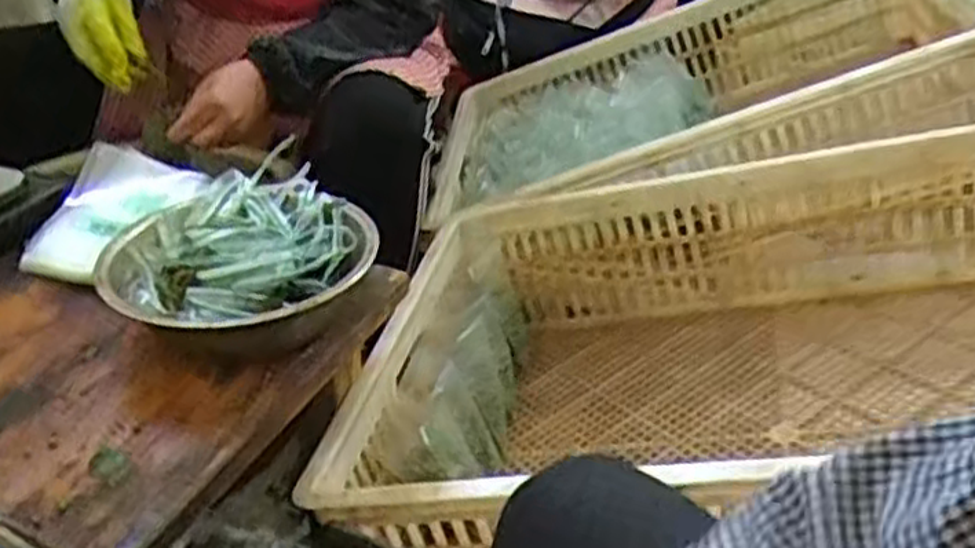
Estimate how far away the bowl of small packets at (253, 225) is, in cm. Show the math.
Endpoints: (129, 317), (343, 200)
Physical size: about 18.1 cm
Apparent size = sqrt((343 - 129)^2 + (317 - 200)^2) = 244 px
Focal length: about 930 px
Distance = focal length * physical size / apparent size = 930 * 18.1 / 244 = 69.0 cm
